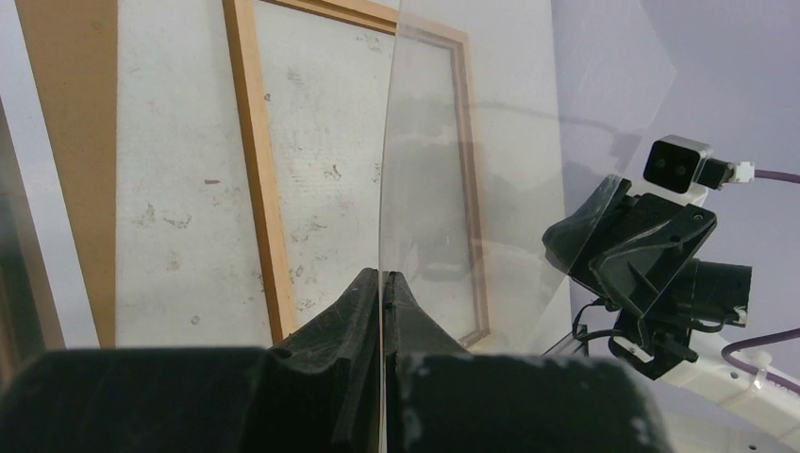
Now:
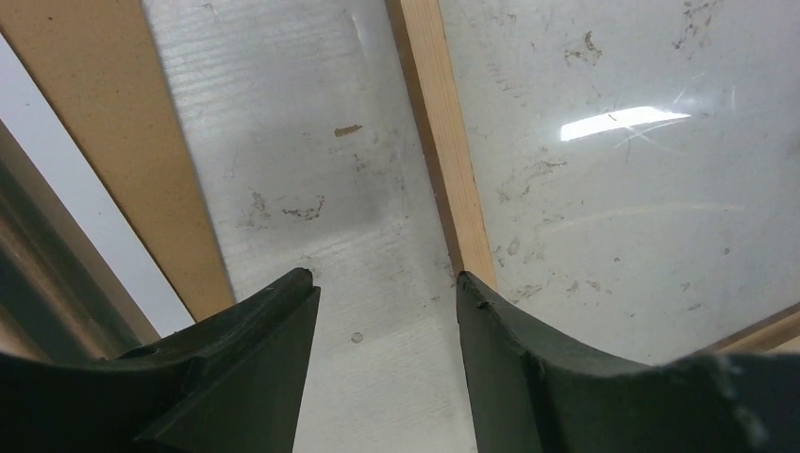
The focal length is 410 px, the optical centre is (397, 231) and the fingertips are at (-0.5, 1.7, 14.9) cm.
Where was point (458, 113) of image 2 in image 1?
[274, 187]
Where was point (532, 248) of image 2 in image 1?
[310, 274]
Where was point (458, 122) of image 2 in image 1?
[274, 192]
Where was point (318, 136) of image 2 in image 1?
[194, 181]
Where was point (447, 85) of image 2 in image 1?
[270, 171]
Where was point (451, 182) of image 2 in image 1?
[270, 227]
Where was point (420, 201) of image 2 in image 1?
[247, 231]
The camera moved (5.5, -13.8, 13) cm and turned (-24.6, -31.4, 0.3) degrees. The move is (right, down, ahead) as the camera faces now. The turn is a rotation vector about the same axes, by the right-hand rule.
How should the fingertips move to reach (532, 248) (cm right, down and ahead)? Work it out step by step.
In image 1: (310, 274)
Lens distortion: small
Corrected for the turn = (310, 274) rotated by (24.6, 31.4, -0.3) degrees = (547, 86)
Parallax in y = 86 - 248 = -162 px
Pixels from centre = 86 - 231 = -145 px
Depth = (focal length · move down - pixels from centre · move ahead) / parallax = (410 · (-13.8) - (-145) · 13) / (-162) = (-5658 - (-1885)) / (-162) = -3773 / (-162) = 23.3 cm
Right of the camera = (x - centre x) · depth / focal length = (532 - 397) · 23.3 / 410 = 7.7 cm
Down from the camera = (y - centre y) · depth / focal length = (248 - 231) · 23.3 / 410 = 1.0 cm
Offset = (right, down, depth) - fingertips = (7.7, 1.0, 23.3) - (-0.5, 1.7, 14.9) = (8.2, -0.7, 8.4) cm
Is that point where the fingertips would close? no
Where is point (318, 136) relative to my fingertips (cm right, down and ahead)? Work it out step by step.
In image 1: (194, 181)
Lens distortion: small
Corrected for the turn = (194, 181) rotated by (24.6, 31.4, -0.3) degrees = (425, -6)
Parallax in y = -6 - 136 = -142 px
Pixels from centre = -6 - 231 = -237 px
Depth = (focal length · move down - pixels from centre · move ahead) / parallax = (410 · (-13.8) - (-237) · 13) / (-142) = (-5658 - (-3081)) / (-142) = -2577 / (-142) = 18.1 cm
Right of the camera = (x - centre x) · depth / focal length = (318 - 397) · 18.1 / 410 = -3.5 cm
Down from the camera = (y - centre y) · depth / focal length = (136 - 231) · 18.1 / 410 = -4.2 cm
Offset = (right, down, depth) - fingertips = (-3.5, -4.2, 18.1) - (-0.5, 1.7, 14.9) = (-3.0, -5.9, 3.2) cm
Is that point where the fingertips would close? no
